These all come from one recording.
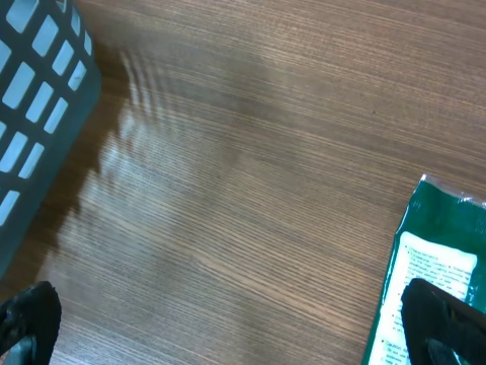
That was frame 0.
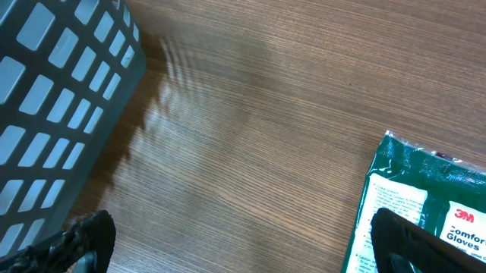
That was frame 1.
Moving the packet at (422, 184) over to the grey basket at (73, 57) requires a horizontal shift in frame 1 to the left.
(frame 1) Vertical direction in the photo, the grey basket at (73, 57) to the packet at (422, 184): down.
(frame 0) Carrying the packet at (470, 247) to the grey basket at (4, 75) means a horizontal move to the left in the frame.
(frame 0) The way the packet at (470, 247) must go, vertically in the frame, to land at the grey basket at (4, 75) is up.
